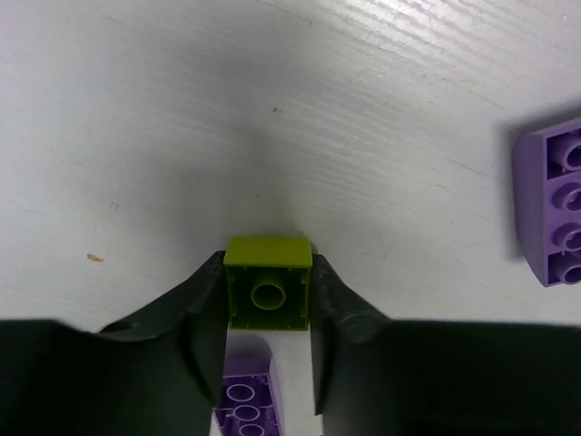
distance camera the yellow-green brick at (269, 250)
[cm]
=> Approx. 13.8 centimetres
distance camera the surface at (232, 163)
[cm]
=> Approx. 13.2 centimetres
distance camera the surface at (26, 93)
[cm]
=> Approx. 12.0 centimetres
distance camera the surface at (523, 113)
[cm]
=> Approx. 12.1 centimetres
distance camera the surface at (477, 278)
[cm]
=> Approx. 15.7 centimetres
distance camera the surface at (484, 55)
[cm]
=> Approx. 11.3 centimetres
